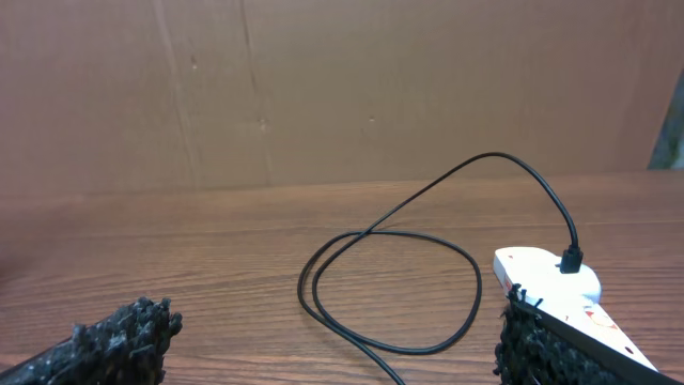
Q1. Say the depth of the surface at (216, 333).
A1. 338 millimetres.

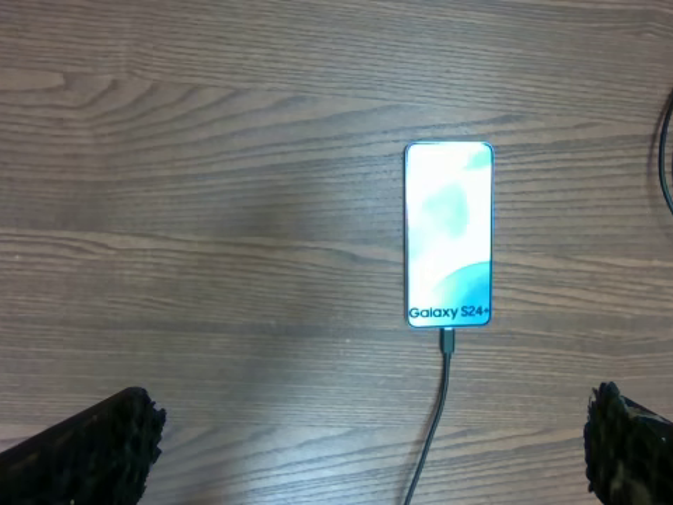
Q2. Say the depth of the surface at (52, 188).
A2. 383 millimetres.

